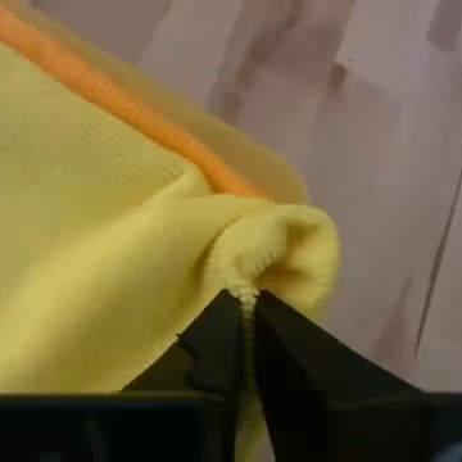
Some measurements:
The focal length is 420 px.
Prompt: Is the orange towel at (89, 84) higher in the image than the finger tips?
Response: yes

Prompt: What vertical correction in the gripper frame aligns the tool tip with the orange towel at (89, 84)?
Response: 5.6 centimetres up

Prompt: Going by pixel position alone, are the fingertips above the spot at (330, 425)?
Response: yes

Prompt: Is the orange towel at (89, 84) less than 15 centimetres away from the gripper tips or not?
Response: yes

